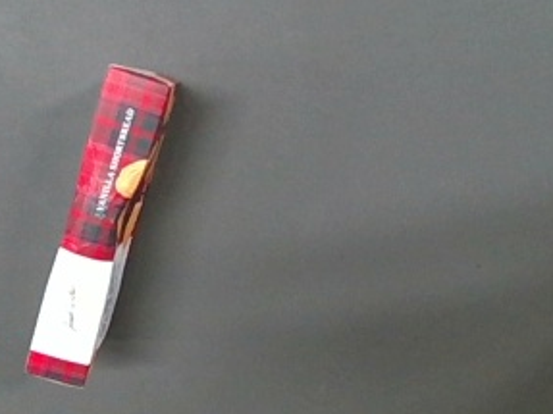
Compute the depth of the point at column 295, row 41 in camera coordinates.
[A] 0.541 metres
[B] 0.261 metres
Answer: [A]
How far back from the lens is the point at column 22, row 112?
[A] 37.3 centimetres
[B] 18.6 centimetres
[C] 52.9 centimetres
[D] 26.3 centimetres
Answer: [C]
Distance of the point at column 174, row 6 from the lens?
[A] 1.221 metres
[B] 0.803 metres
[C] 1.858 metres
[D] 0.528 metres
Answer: [D]
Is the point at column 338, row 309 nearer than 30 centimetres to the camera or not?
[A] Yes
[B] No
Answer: [B]
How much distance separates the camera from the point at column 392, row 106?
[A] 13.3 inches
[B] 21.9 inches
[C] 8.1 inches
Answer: [B]
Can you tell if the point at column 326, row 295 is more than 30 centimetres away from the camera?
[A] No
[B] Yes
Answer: [B]
